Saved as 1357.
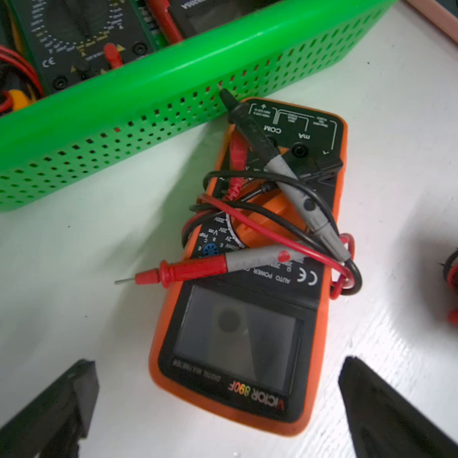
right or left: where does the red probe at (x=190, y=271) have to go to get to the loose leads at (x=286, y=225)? right
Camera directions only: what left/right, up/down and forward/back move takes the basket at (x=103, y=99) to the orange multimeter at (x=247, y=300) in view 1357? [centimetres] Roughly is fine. 6 right, 8 down, 4 forward
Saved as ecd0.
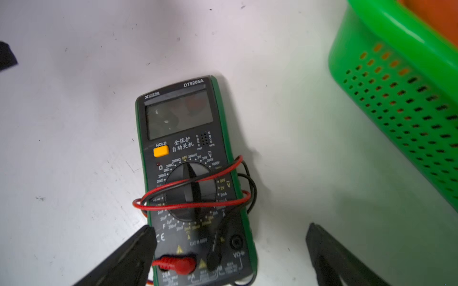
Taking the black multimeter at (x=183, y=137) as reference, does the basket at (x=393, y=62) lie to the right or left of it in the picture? right
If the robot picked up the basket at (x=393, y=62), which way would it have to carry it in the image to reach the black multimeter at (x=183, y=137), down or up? down
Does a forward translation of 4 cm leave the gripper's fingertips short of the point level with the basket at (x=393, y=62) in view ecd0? Yes
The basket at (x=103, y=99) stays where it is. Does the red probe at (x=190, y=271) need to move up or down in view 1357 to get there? up
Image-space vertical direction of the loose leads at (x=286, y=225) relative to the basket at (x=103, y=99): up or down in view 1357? down
